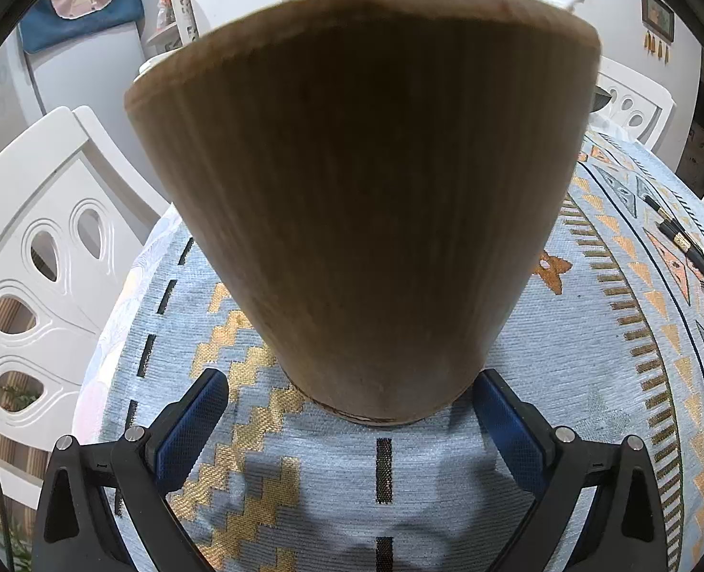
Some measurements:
Find the depth of point [349, 407]. I need it in centimetres. Tell me briefly.
Point [349, 407] sits 10 centimetres from the camera.
Find the depth of point [355, 474]. I need it in centimetres. Tell me briefly.
Point [355, 474] sits 10 centimetres from the camera.
Find the depth of point [178, 221]. I need it in centimetres. Tell me briefly.
Point [178, 221] sits 21 centimetres from the camera.
